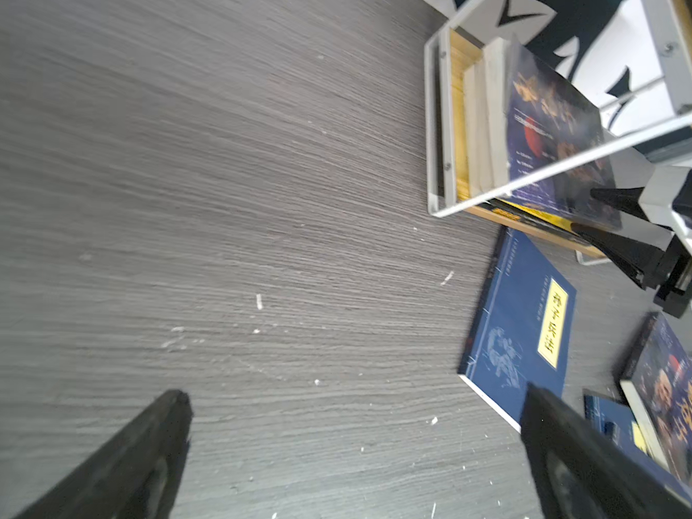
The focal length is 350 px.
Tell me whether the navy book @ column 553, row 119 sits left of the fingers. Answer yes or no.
No
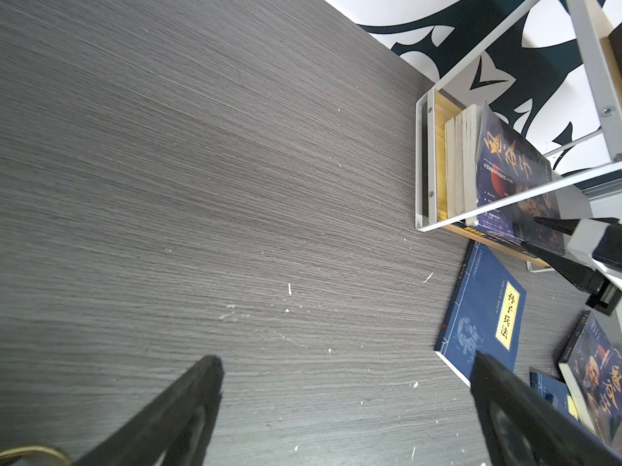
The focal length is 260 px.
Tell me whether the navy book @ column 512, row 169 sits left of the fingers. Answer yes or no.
No
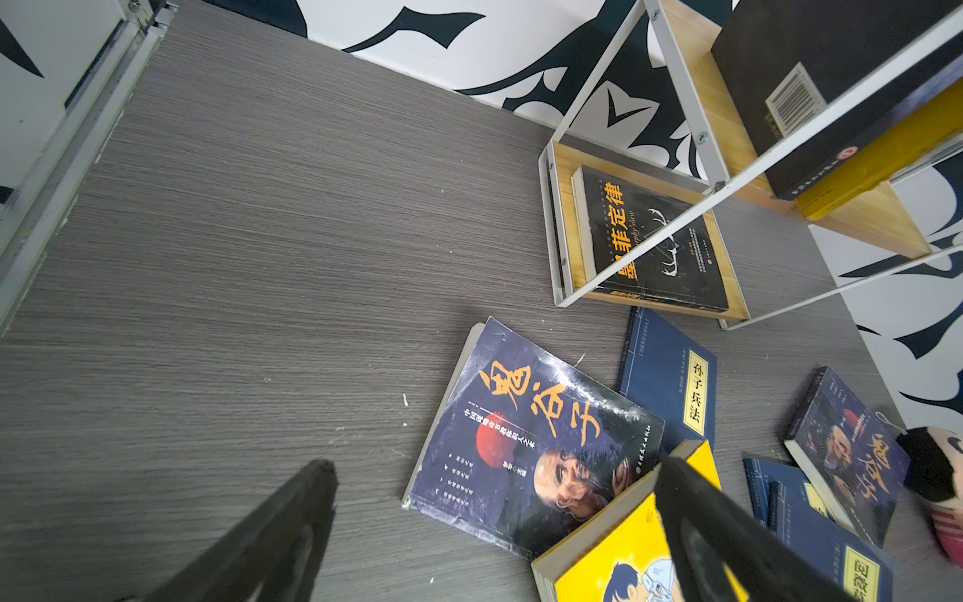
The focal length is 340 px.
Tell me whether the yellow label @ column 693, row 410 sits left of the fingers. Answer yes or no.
No
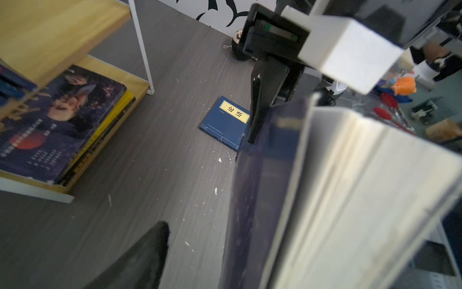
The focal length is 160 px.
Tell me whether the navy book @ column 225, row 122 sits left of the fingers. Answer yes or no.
Yes
